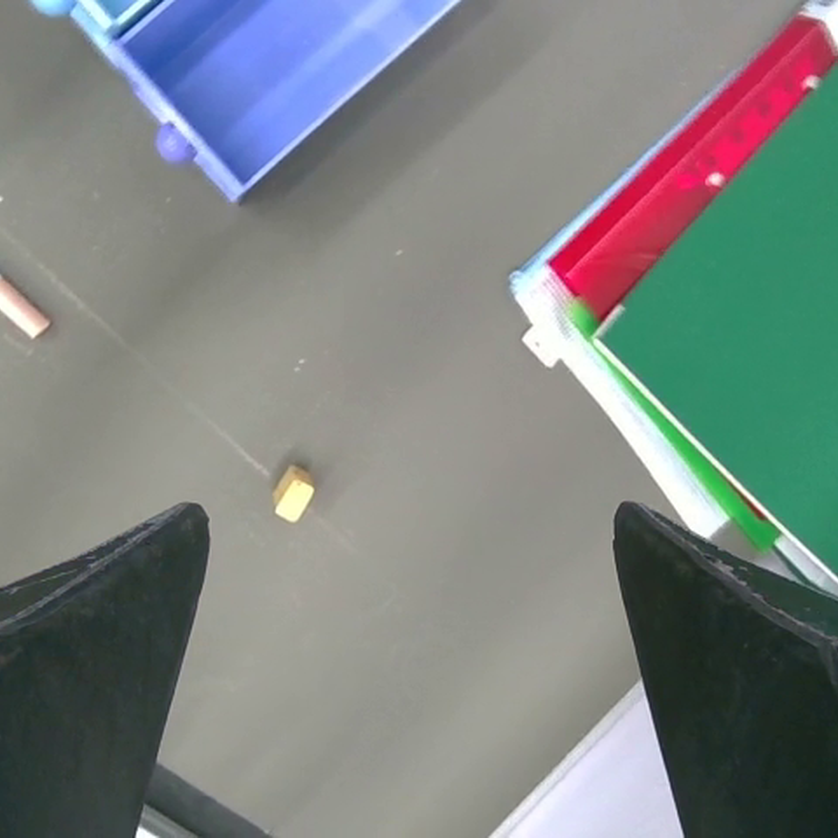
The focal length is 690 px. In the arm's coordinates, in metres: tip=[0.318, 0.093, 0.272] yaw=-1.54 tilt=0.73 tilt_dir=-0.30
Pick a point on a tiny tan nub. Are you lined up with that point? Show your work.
Tiny tan nub: pixel (292, 496)
Spot straight below the gripper: (287, 375)
Error right in the picture ≈ -0.002 m
Error up in the picture ≈ -0.063 m
Picture right, in the arm's axes = (cos(yaw), sin(yaw)) = (cos(-1.54), sin(-1.54)) = (0.031, -1.000)
Picture up, in the arm's axes = (-sin(yaw), cos(yaw)) = (1.000, 0.031)
Move = error right · picture right + error up · picture up = -0.002 · (0.031, -1.000) + (-0.063) · (1.000, 0.031) = (-0.063, 0.000) m
Goal = tip + move = (0.318, 0.093) + (-0.063, 0.000) = (0.255, 0.093) m
Distance to move = √((-0.063)² + 0.000²) = 0.063 m
Lined up (within 0.02 m)? 0.063 ≥ 0.02, so no
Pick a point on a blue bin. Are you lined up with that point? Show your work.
Blue bin: pixel (238, 77)
Spot straight below the gripper: (287, 375)
Error right in the picture ≈ -0.022 m
Error up in the picture ≈ 0.156 m
Picture right, in the arm's axes = (cos(yaw), sin(yaw)) = (cos(-1.54), sin(-1.54)) = (0.031, -1.000)
Picture up, in the arm's axes = (-sin(yaw), cos(yaw)) = (1.000, 0.031)
Move = error right · picture right + error up · picture up = -0.022 · (0.031, -1.000) + 0.156 · (1.000, 0.031) = (0.155, 0.027) m
Goal = tip + move = (0.318, 0.093) + (0.155, 0.027) = (0.473, 0.120) m
Distance to move = √(0.155² + 0.027²) = 0.157 m
Lined up (within 0.02 m)? 0.157 ≥ 0.02, so no
